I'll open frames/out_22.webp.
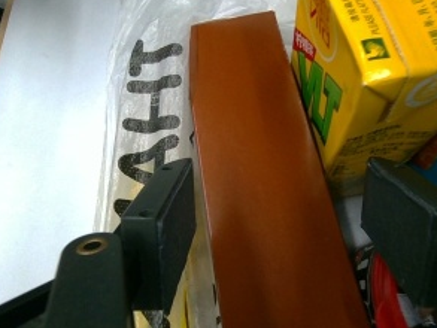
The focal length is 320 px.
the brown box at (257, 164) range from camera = 128 mm
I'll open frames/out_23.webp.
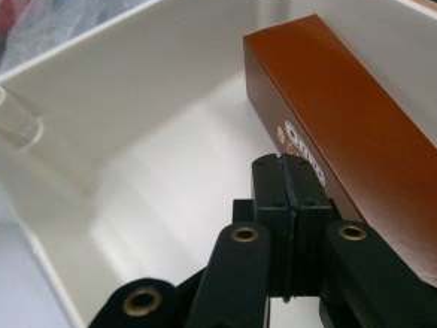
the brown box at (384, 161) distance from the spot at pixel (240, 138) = 100 mm
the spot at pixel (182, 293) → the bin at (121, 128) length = 158 mm
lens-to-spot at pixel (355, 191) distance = 133 mm
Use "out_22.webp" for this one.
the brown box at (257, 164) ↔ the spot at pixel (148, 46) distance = 71 mm
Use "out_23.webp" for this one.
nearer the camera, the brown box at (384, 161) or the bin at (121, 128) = The brown box
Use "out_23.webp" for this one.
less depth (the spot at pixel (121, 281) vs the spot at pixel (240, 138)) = The spot at pixel (121, 281)
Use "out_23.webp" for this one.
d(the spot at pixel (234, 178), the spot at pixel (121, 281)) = 85 mm
